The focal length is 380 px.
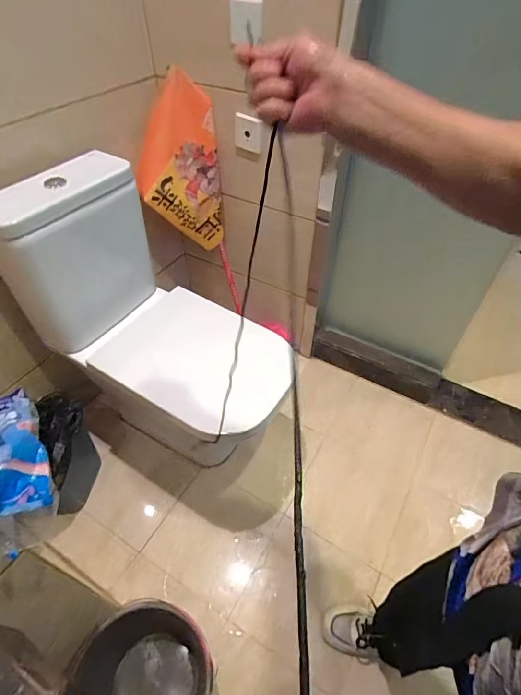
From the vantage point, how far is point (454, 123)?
0.307 metres

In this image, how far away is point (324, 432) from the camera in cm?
130.1

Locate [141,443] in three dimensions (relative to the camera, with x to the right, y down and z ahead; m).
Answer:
(-0.397, 0.320, 1.282)

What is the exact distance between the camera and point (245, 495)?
3.855ft

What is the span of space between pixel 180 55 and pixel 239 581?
1.553 m

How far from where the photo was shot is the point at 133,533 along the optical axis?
3.634ft

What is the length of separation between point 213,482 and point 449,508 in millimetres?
711

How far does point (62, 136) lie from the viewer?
1106 mm

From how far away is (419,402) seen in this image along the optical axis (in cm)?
140.4

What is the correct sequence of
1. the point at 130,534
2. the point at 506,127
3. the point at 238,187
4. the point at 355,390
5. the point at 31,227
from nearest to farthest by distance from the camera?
the point at 506,127 < the point at 31,227 < the point at 130,534 < the point at 238,187 < the point at 355,390

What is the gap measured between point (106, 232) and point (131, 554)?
2.921 feet

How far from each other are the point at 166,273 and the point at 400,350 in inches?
36.25

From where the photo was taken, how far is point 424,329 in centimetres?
131.9

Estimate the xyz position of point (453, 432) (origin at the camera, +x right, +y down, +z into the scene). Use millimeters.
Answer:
(662, 293, 1318)

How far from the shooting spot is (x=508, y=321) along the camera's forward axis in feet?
4.254

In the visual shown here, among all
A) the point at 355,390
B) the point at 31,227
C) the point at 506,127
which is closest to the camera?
the point at 506,127

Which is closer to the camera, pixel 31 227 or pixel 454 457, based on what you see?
pixel 31 227

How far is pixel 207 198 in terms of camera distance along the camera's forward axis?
1190 mm

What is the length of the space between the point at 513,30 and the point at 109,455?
4.648 feet

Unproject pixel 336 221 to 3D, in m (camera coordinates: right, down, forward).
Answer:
(0.211, -0.351, 1.063)

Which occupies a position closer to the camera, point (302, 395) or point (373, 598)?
point (373, 598)

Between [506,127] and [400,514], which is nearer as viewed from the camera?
[506,127]

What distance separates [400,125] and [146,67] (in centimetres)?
136.5
